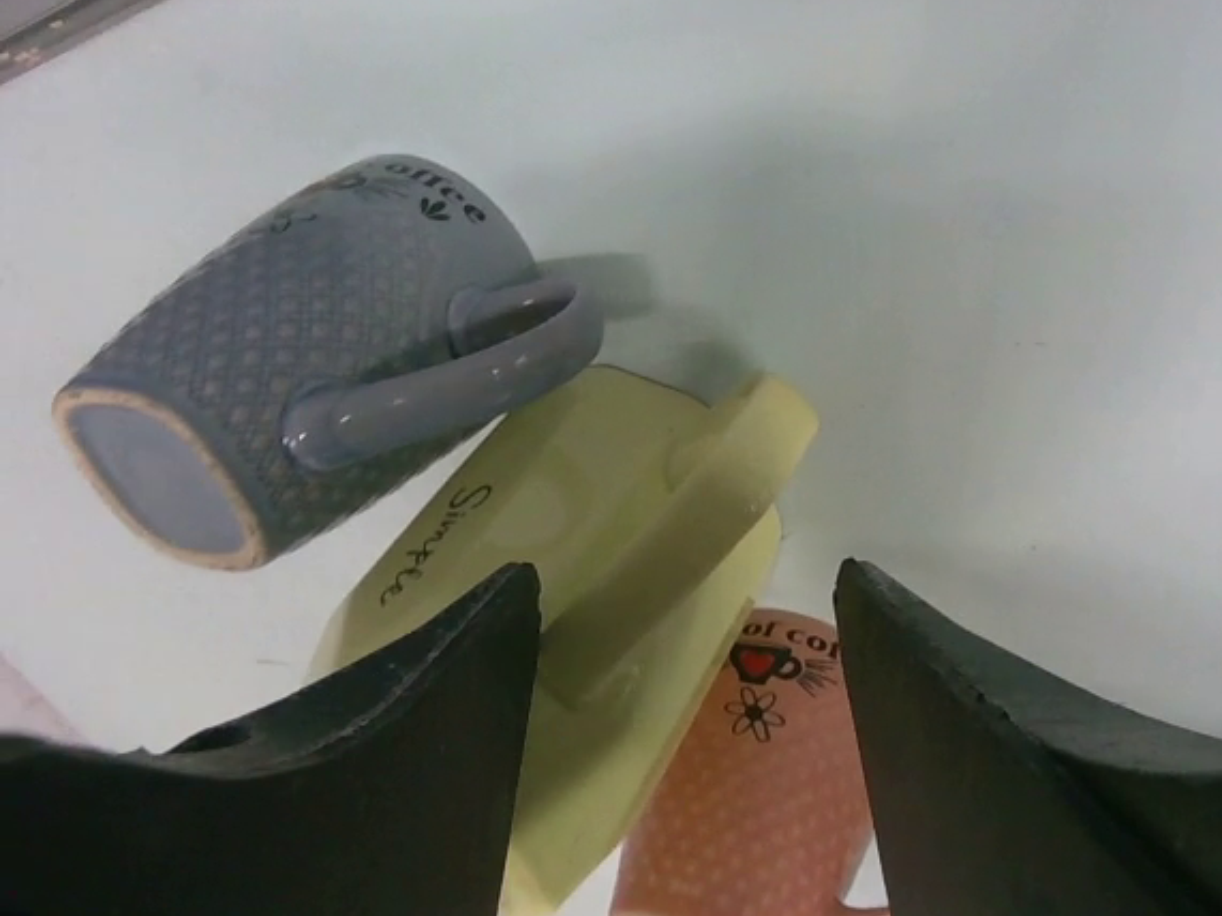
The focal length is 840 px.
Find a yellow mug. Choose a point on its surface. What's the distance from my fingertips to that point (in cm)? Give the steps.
Where the fingertips would meet: pixel (687, 580), depth: about 14.9 cm
Yellow mug: pixel (621, 608), depth: about 14.5 cm
Ahead = object depth - fingertip depth = 14.5 - 14.9 = -0.4 cm
Right of the fingertips: about -1.1 cm
Down from the fingertips: about 0.5 cm
Straight-line distance = sqrt(ahead^2 + right^2 + down^2) = sqrt((-0.4)^2 + (-1.1)^2 + 0.5^2) = 1.3 cm
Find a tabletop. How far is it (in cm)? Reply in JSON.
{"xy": [964, 225], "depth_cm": 15.9}
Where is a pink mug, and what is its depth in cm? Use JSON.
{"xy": [739, 820], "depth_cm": 19.6}
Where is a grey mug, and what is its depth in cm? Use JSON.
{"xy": [300, 330], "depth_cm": 15.0}
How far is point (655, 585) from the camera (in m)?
0.15
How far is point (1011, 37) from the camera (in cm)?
13.8
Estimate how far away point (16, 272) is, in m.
0.29
